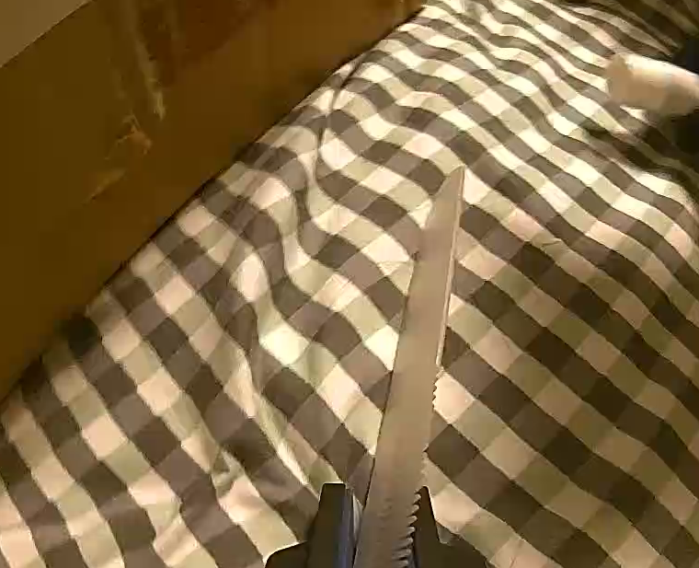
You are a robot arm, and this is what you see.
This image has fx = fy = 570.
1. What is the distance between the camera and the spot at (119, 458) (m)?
0.123
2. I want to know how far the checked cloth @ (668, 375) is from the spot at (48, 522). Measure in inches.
6.5
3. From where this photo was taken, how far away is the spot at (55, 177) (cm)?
11.0
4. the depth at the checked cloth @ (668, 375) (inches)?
5.3
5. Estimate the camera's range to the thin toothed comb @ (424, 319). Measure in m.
0.142
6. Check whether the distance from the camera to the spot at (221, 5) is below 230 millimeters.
Yes
